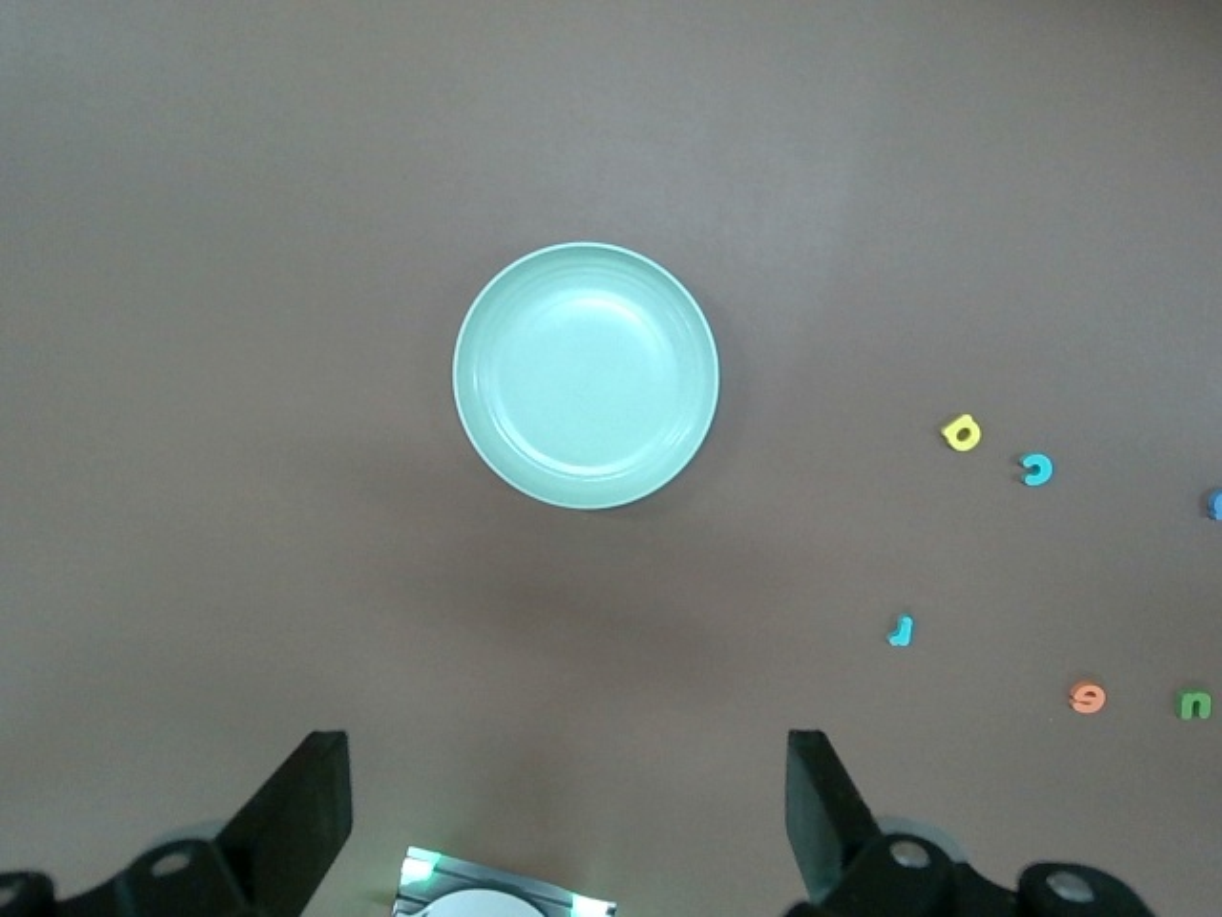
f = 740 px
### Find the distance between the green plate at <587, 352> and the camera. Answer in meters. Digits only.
0.565

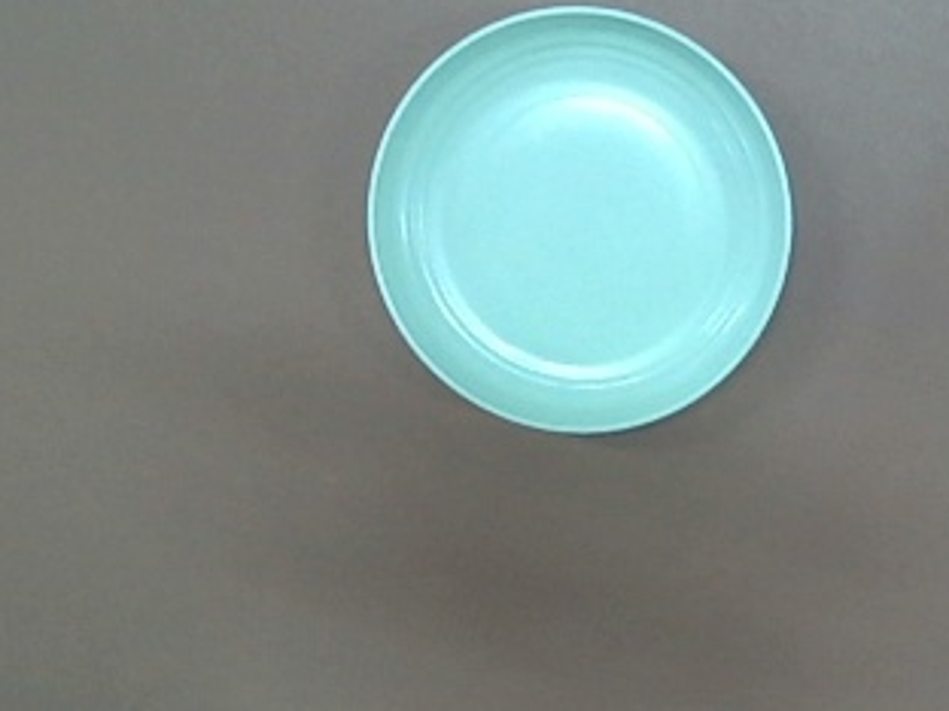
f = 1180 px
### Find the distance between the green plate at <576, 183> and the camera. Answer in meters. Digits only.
0.563

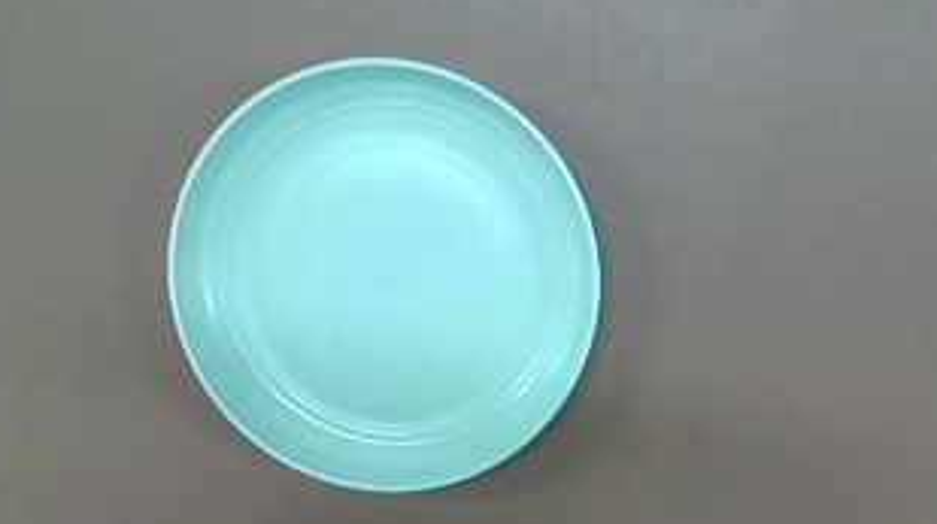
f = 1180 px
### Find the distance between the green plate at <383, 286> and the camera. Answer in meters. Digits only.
0.553

